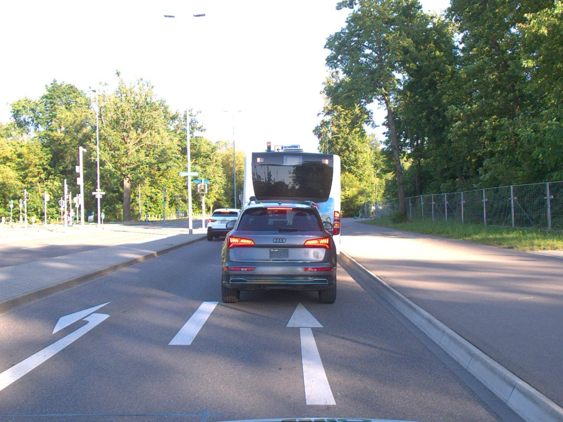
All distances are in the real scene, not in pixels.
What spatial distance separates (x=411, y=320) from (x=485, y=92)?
84.6 feet

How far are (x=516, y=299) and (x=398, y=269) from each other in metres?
4.24

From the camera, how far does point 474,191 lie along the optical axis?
35216 millimetres

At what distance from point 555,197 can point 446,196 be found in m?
13.3

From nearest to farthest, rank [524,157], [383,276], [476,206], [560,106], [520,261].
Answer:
[383,276]
[520,261]
[560,106]
[524,157]
[476,206]

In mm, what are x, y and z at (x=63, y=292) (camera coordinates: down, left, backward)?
(1402, 3920, -10329)

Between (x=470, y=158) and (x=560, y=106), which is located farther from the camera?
(x=470, y=158)

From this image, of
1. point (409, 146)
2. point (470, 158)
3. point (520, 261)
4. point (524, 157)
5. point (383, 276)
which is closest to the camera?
point (383, 276)

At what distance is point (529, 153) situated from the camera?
84.3 feet

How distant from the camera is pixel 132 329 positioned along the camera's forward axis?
23.7ft

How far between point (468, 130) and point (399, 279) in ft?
75.6

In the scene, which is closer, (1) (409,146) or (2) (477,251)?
(2) (477,251)

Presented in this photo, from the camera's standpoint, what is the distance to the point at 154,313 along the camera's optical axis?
8396mm

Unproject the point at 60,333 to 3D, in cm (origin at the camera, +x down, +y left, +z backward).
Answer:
(143, 271, -706)

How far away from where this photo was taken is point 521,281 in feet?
32.6

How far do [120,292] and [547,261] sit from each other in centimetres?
931

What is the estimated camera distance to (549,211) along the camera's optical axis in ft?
71.4

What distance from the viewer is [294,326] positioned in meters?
7.73

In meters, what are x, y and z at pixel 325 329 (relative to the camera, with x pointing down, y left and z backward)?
(1.45, -0.56, -7.27)

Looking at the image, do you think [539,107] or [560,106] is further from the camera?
[539,107]

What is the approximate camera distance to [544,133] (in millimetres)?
22711

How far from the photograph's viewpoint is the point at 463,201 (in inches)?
1267

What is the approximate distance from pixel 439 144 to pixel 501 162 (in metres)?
11.9
